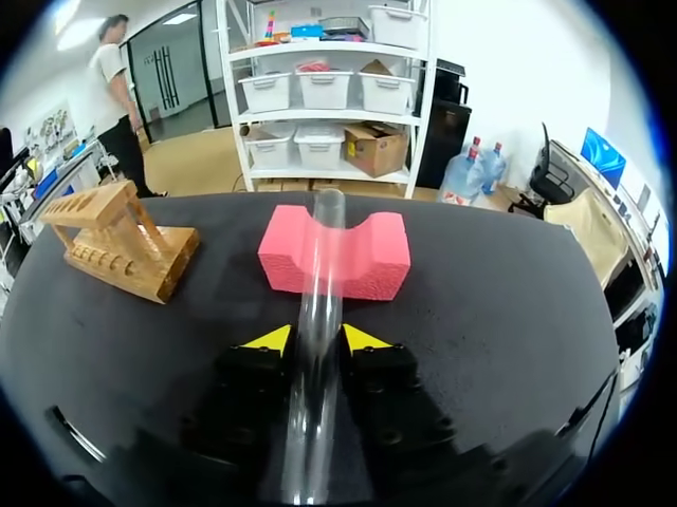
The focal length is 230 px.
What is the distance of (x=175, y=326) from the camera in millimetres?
122

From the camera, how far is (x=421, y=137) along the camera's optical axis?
1.139 metres

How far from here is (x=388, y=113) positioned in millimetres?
1058

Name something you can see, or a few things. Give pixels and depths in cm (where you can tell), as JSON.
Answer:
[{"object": "clear test tube", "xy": [317, 316]}, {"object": "pink foam block", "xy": [373, 254], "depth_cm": 11.5}]

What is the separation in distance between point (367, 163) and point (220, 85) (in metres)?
2.689

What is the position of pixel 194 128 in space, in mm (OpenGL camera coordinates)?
(-2095, 1903, -2795)

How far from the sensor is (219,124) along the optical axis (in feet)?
9.159

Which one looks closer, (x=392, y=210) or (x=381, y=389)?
(x=381, y=389)

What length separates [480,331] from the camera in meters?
0.118

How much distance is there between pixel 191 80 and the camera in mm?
2194

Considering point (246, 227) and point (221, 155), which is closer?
point (246, 227)

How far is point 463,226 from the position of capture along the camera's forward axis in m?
0.189

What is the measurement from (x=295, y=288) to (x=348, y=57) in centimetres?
164.9

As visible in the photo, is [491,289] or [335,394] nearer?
[335,394]

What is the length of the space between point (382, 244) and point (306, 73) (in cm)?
118.0

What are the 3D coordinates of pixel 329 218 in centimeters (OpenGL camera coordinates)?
(0.3, 1.7, -13.8)

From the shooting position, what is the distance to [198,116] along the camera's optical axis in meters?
2.660
